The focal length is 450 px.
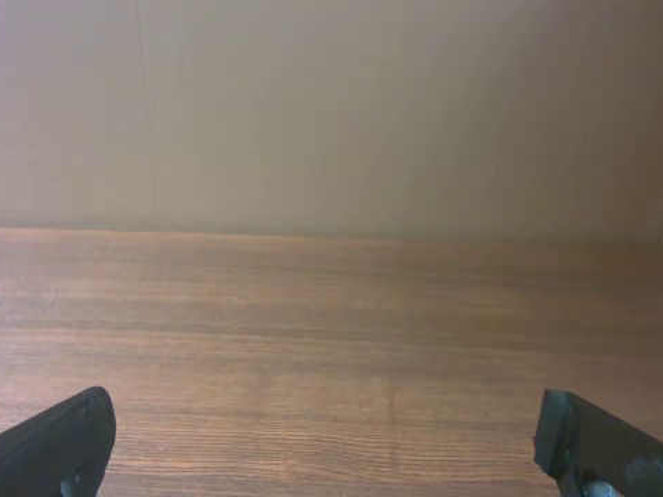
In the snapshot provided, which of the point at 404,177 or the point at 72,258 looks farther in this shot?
the point at 404,177

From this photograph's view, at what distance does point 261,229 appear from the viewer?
65.2 centimetres

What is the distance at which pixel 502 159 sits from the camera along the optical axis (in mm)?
612

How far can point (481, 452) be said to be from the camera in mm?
313

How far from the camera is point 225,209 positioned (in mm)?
637

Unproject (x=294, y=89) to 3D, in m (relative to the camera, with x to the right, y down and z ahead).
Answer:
(-0.046, -0.203, 0.568)

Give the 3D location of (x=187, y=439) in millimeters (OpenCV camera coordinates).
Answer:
(-101, 135, 314)

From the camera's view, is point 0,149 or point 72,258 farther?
point 0,149

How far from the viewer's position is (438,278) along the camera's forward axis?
1.771ft

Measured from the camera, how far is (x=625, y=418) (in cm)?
34.4

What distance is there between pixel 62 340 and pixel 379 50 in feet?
1.543

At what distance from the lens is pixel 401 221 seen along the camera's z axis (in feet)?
2.130

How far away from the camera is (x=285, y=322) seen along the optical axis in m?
0.447

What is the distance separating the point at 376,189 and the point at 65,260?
0.409 m

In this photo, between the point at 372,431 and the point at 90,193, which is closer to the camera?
the point at 372,431

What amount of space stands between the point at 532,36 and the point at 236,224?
45.7 cm

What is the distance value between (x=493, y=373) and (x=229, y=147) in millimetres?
426

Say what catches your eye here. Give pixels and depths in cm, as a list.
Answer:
- pale wall (337,112): 58.2 cm
